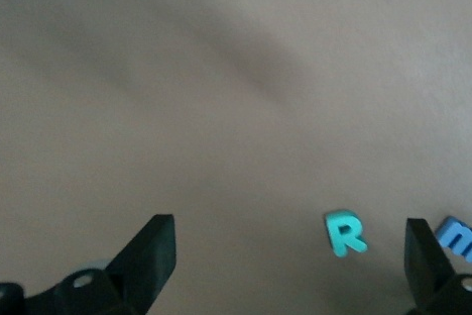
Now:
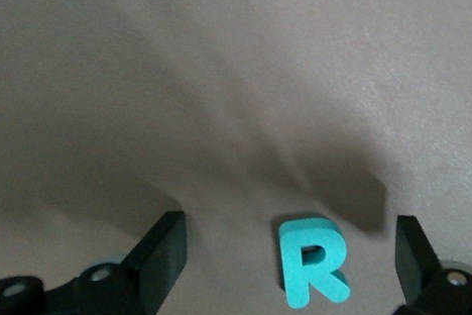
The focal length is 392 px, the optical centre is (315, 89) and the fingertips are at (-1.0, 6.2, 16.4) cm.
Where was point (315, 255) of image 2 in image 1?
[346, 230]
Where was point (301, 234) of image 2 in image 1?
[337, 220]
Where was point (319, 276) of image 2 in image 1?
[349, 240]
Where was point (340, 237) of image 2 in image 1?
[358, 221]
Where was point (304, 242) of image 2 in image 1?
[339, 224]
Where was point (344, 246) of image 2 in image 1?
[361, 225]
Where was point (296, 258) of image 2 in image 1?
[336, 232]
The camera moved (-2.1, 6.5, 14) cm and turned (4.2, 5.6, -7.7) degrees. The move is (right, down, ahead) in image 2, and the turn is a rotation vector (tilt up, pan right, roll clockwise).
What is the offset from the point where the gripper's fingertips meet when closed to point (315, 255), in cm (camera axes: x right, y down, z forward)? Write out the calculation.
Match in image 1: (346, 230)
Lens distortion: small
With the camera's turn undone = (346, 230) rotated by (-4.2, -5.6, 7.7) degrees = (286, 264)
Parallax in x = 286 - 315 = -29 px
Pixels from centre = 286 - 315 = -29 px
Depth = (focal length * move right - pixels from centre * move ahead) / parallax = (392 * (-2.1) - (-29) * 14) / (-29) = (-823.2 - (-406)) / (-29) = -417.2 / (-29) = 14.4 cm
Right of the camera = (x - centre x) * depth / focal length = (315 - 315) * 14.4 / 392 = 0.0 cm
Down from the camera = (y - centre y) * depth / focal length = (255 - 89) * 14.4 / 392 = 6.1 cm
From the fingertips = (right, down, depth) - fingertips = (0.0, 6.1, 14.4) - (-1.0, 6.2, 16.4) = (1.0, -0.1, -2.0) cm
Between the fingers? yes
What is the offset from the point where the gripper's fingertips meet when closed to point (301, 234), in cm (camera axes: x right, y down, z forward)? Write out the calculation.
Match in image 1: (337, 220)
Lens distortion: small
With the camera's turn undone = (337, 220) rotated by (-4.2, -5.6, 7.7) degrees = (279, 252)
Parallax in x = 279 - 301 = -22 px
Pixels from centre = 279 - 315 = -36 px
Depth = (focal length * move right - pixels from centre * move ahead) / parallax = (392 * (-2.1) - (-36) * 14) / (-22) = (-823.2 - (-504)) / (-22) = -319.2 / (-22) = 14.5 cm
Right of the camera = (x - centre x) * depth / focal length = (301 - 315) * 14.5 / 392 = -0.5 cm
Down from the camera = (y - centre y) * depth / focal length = (234 - 89) * 14.5 / 392 = 5.4 cm
From the fingertips = (right, down, depth) - fingertips = (-0.5, 5.4, 14.5) - (-1.0, 6.2, 16.4) = (0.5, -0.8, -1.9) cm
Between the fingers? yes
